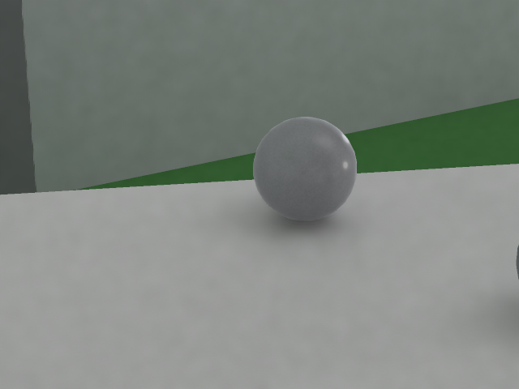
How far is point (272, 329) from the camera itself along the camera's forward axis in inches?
16.05

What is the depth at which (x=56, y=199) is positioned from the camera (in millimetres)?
509

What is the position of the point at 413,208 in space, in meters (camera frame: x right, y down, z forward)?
(0.066, 0.006, 0.502)

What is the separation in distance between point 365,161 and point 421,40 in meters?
0.634

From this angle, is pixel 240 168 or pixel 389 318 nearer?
pixel 389 318

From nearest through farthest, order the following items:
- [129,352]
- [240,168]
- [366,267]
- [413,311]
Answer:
[129,352]
[413,311]
[366,267]
[240,168]

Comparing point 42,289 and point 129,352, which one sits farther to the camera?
point 42,289

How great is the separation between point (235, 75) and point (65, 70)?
26.49 inches

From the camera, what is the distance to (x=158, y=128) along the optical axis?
4.283 m

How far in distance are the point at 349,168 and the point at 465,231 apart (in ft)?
0.181

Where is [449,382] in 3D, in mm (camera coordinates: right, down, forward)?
(61, 60, 377)

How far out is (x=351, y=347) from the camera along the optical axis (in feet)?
1.302

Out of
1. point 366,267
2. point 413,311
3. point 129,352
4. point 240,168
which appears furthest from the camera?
point 240,168

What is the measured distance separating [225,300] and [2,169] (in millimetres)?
3055

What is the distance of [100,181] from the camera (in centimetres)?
424.1

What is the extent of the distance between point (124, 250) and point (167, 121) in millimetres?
3849

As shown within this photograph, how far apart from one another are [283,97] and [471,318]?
4.119m

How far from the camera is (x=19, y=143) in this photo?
3.369 metres

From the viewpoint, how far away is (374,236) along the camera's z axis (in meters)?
0.476

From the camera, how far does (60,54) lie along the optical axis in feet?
13.087

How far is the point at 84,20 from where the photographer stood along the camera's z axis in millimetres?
3990

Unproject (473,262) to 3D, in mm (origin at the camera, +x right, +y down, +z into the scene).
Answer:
(83, 26, 455)
